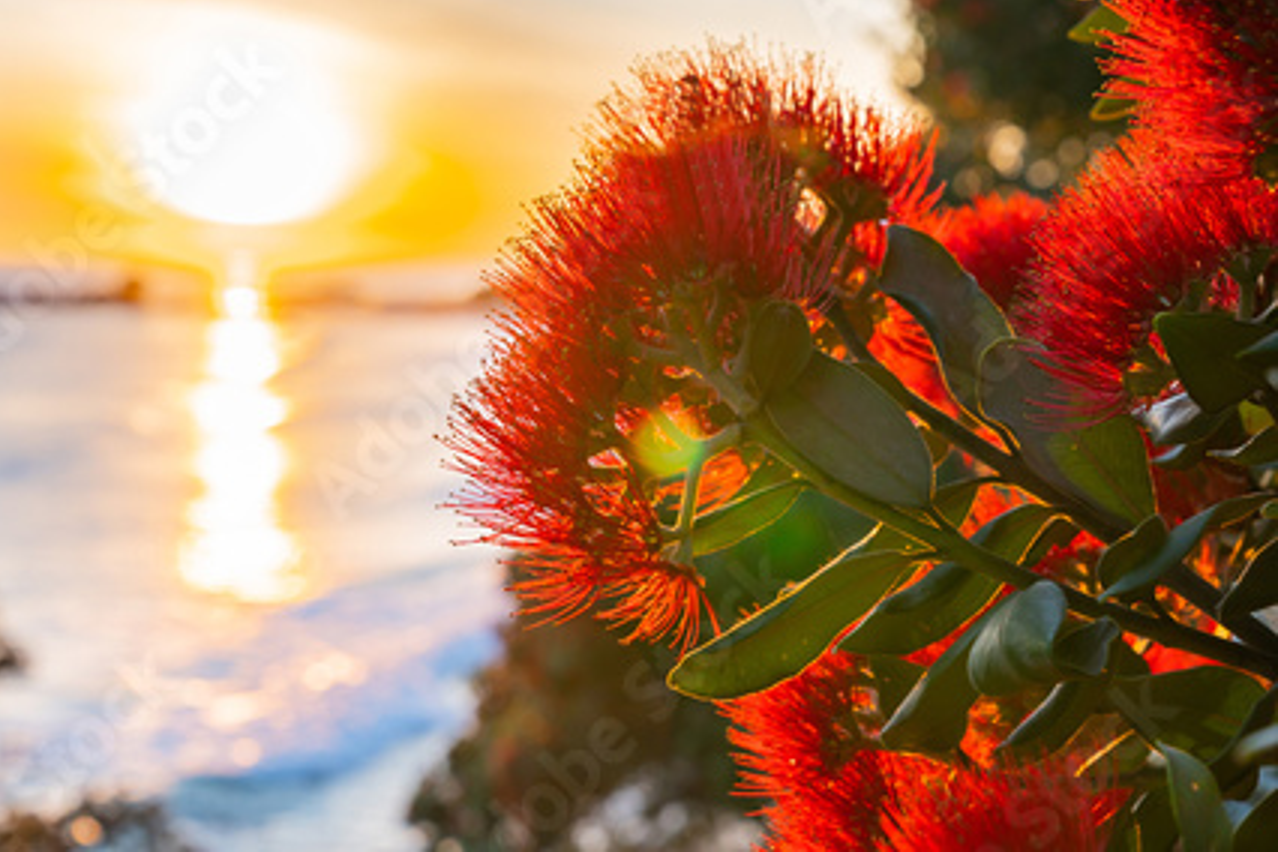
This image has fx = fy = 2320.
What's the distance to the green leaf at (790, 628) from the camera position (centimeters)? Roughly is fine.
47 centimeters.
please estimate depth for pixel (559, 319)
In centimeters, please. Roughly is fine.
47 centimeters.
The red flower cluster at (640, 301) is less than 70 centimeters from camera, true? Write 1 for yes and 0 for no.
1
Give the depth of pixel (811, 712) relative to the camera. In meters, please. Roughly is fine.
0.51 meters.
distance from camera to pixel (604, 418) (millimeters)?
479 millimeters.
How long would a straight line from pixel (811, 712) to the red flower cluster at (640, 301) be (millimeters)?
107 millimeters.
